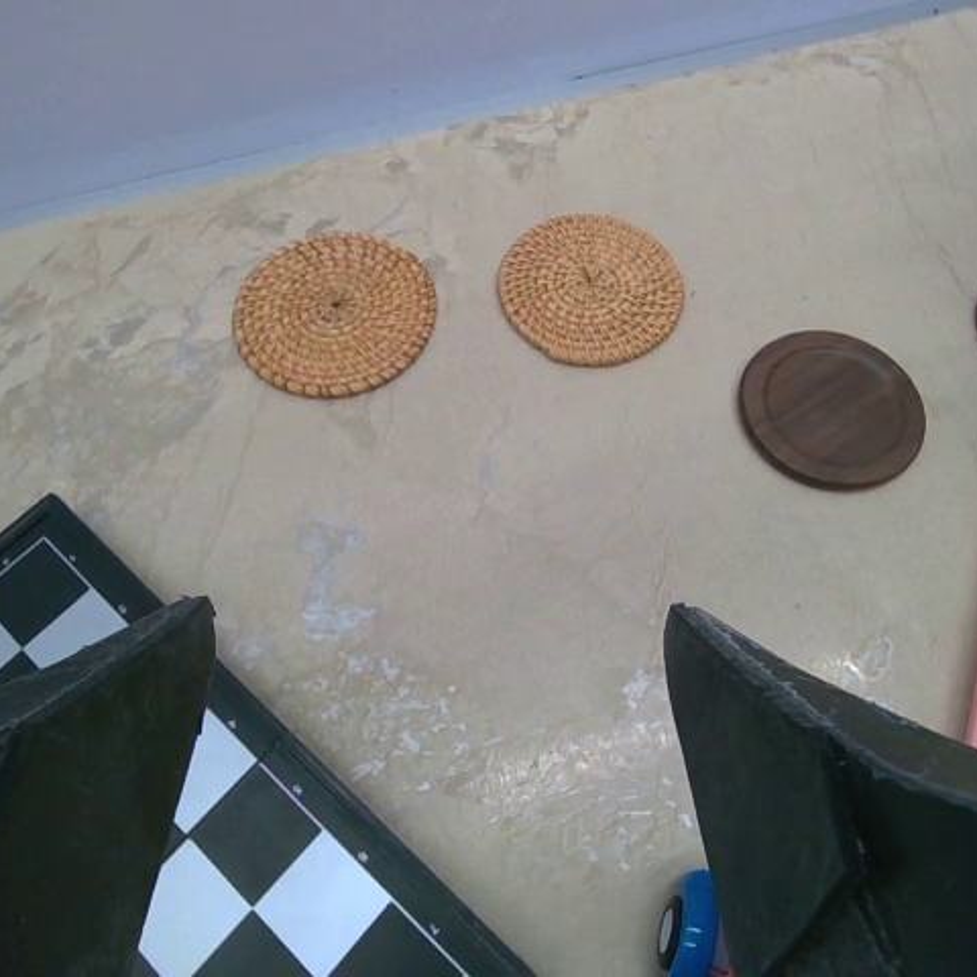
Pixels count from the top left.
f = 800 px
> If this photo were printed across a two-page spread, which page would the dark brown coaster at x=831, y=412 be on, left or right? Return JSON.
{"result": "right"}
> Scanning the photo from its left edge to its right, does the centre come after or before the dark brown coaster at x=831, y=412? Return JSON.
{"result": "before"}
